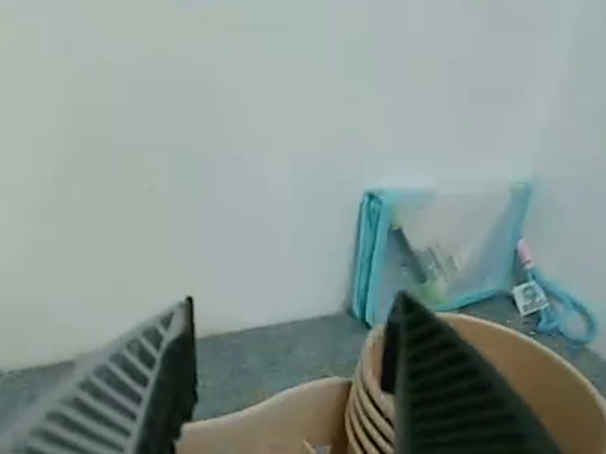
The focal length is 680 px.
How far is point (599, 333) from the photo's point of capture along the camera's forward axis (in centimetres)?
55.6

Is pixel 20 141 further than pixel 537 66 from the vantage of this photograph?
No

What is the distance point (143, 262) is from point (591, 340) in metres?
0.36

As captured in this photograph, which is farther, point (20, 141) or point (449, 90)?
point (449, 90)

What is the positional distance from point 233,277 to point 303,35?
17.7 cm

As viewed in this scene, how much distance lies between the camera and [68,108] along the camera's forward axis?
0.36 m

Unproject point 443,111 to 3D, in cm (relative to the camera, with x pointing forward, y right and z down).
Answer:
(52.2, 10.6, -8.8)

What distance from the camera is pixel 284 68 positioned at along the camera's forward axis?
1.385 feet

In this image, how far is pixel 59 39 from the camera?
1.117 feet

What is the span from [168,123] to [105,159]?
0.04 metres

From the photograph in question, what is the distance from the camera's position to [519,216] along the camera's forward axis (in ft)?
1.94

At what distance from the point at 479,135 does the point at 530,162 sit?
0.275 feet

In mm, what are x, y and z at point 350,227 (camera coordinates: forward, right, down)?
(529, 36, 0)

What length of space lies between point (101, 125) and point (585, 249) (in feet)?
1.28

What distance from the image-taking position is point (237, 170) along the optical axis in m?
0.44

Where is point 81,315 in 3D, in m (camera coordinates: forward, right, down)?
(0.424, -0.139, 0.056)

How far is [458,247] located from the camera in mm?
557

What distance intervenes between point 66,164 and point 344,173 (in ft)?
0.66

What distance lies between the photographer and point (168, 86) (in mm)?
385

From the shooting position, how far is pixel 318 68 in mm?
435
